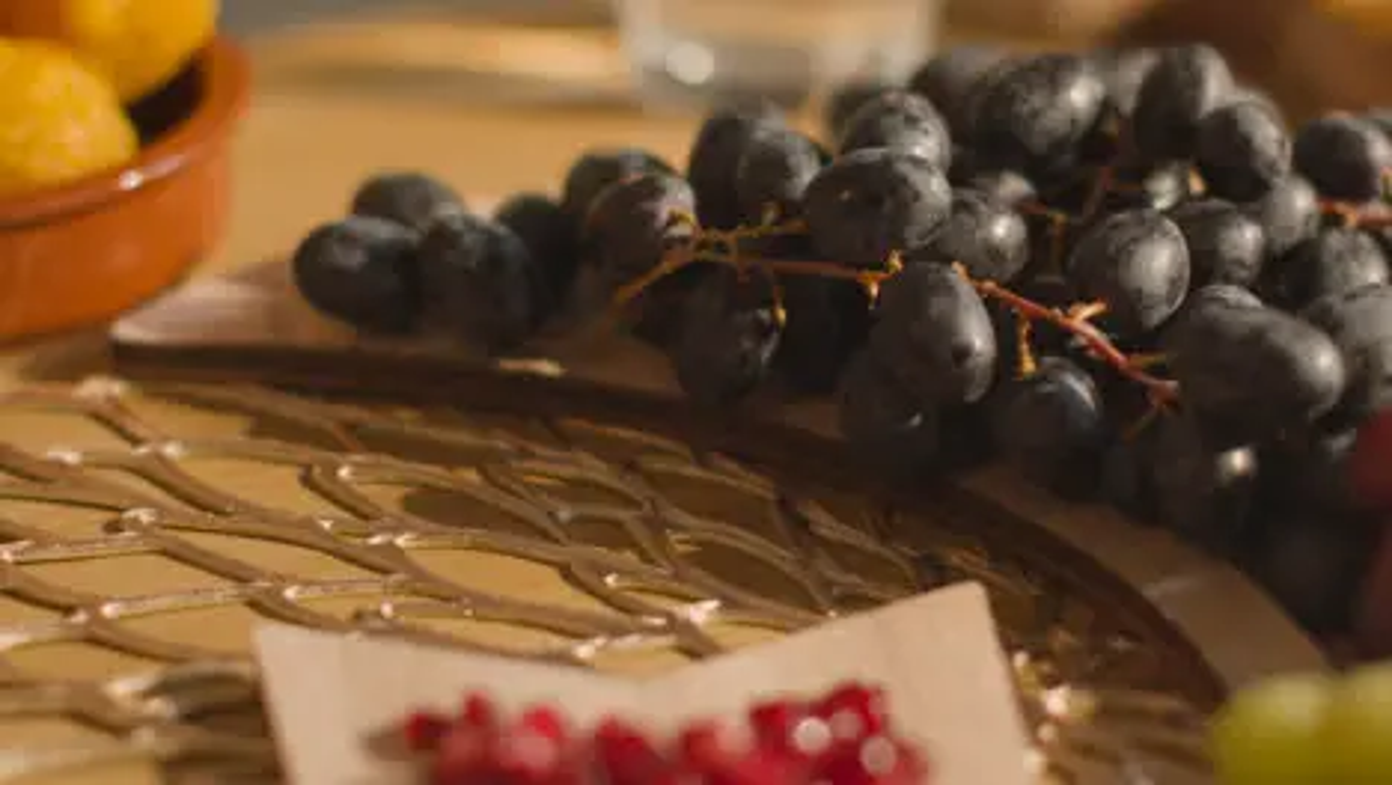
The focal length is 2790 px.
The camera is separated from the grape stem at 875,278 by 41.2cm.
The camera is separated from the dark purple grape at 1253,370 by 38.0cm.
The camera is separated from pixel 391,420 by 45.8cm.
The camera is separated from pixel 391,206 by 48.0cm.
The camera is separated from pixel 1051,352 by 42.1cm.
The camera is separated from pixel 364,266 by 45.9cm.
